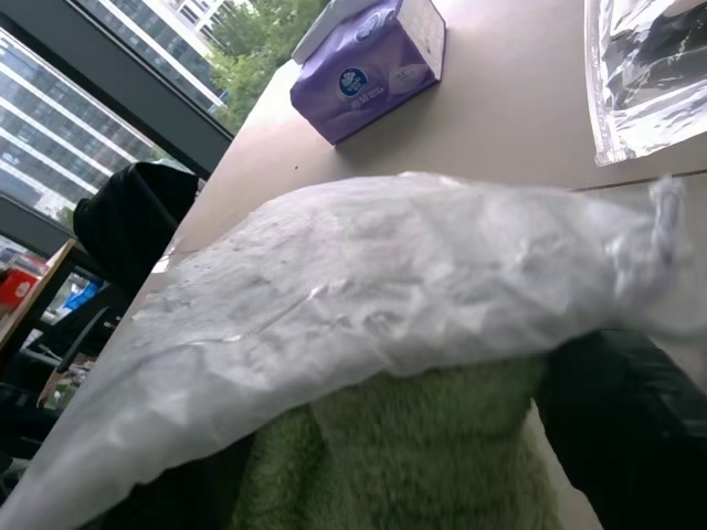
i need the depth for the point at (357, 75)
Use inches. 13.0 inches
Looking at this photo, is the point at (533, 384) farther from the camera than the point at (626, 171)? No
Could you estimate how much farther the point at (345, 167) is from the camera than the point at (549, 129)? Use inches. 5.5 inches
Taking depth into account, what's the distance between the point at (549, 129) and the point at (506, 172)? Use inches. 1.2 inches
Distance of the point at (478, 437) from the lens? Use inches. 2.5 inches
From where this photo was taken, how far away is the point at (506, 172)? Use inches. 8.9 inches
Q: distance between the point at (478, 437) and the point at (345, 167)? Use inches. 12.5 inches
